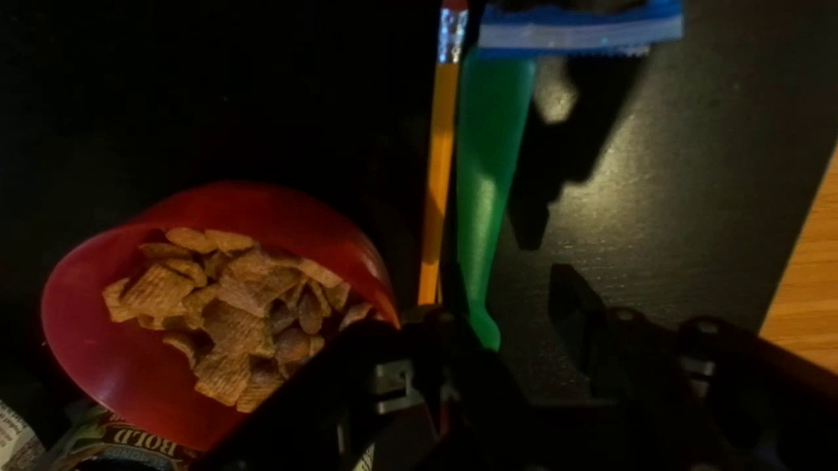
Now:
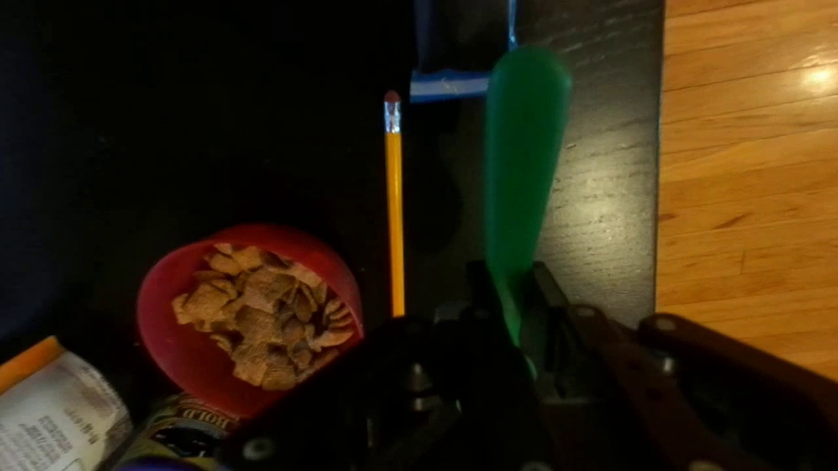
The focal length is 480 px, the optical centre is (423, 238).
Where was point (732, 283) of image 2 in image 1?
hidden
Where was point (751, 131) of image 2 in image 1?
hidden
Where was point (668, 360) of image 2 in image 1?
on the gripper
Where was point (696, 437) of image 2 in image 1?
on the gripper
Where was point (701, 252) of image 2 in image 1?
hidden
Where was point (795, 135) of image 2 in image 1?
hidden
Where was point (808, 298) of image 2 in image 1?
hidden
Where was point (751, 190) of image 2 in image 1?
hidden
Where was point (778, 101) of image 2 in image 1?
hidden
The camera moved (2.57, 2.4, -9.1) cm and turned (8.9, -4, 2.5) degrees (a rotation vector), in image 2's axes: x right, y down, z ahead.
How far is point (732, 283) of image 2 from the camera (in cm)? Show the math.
Match in image 1: hidden, so can't triangulate
Depth ≈ 117.0 cm
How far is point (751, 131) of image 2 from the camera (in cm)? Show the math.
Match in image 1: hidden, so can't triangulate
Depth ≈ 99.7 cm
